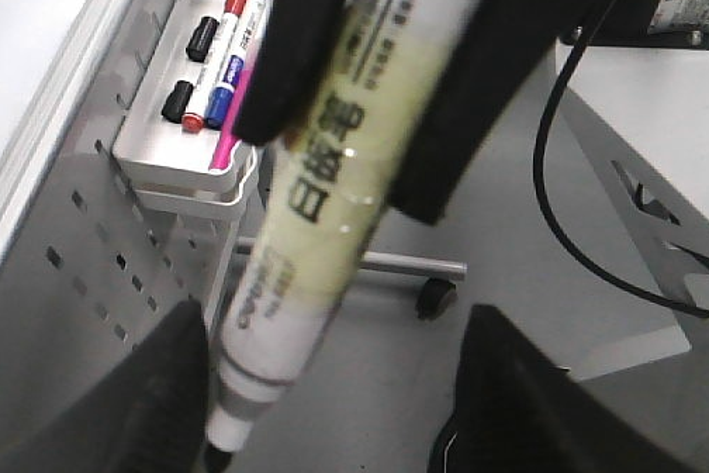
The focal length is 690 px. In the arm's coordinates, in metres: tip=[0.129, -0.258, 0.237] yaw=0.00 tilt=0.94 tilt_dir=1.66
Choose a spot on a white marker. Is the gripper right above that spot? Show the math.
White marker: at (322, 199)
Going straight down, the gripper lands at: (333, 352)
Offset right in the picture ~ 0.001 m
Offset up in the picture ~ 0.012 m
Picture right, in the arm's axes = (cos(yaw), sin(yaw)) = (cos(0.00), sin(0.00)) = (1.000, 0.000)
Picture up, in the arm's axes = (-sin(yaw), cos(yaw)) = (0.000, 1.000)
Move = offset right * picture right + offset up * picture up = 0.001 * (1.000, 0.000) + 0.012 * (0.000, 1.000) = (0.001, 0.012) m
Goal = tip + move = (0.129, -0.258) + (0.001, 0.012) = (0.130, -0.246) m
Distance to move = sqrt(0.001**2 + 0.012**2) = 0.012 m
Lined up (within 0.02 m)? 0.012 < 0.02, so yes
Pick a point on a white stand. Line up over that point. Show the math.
White stand: at (673, 156)
Going straight down, the gripper lands at: (333, 352)
Offset right in the picture ~ 0.189 m
Offset up in the picture ~ 0.210 m
Picture right, in the arm's axes = (cos(yaw), sin(yaw)) = (cos(0.00), sin(0.00)) = (1.000, 0.000)
Picture up, in the arm's axes = (-sin(yaw), cos(yaw)) = (0.000, 1.000)
Move = offset right * picture right + offset up * picture up = 0.189 * (1.000, 0.000) + 0.210 * (0.000, 1.000) = (0.189, 0.210) m
Goal = tip + move = (0.129, -0.258) + (0.189, 0.210) = (0.318, -0.048) m
Distance to move = sqrt(0.189**2 + 0.210**2) = 0.283 m
Lined up already (within 0.02 m)? 0.283 >= 0.02, so no
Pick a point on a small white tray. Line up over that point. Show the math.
Small white tray: at (173, 144)
Going straight down, the gripper lands at: (333, 352)
Offset right in the picture ~ -0.149 m
Offset up in the picture ~ 0.249 m
Picture right, in the arm's axes = (cos(yaw), sin(yaw)) = (cos(0.00), sin(0.00)) = (1.000, 0.000)
Picture up, in the arm's axes = (-sin(yaw), cos(yaw)) = (0.000, 1.000)
Move = offset right * picture right + offset up * picture up = -0.149 * (1.000, 0.000) + 0.249 * (0.000, 1.000) = (-0.149, 0.249) m
Goal = tip + move = (0.129, -0.258) + (-0.149, 0.249) = (-0.020, -0.009) m
Distance to move = sqrt((-0.149)**2 + 0.249**2) = 0.290 m
Lined up already (within 0.02 m)? 0.290 >= 0.02, so no
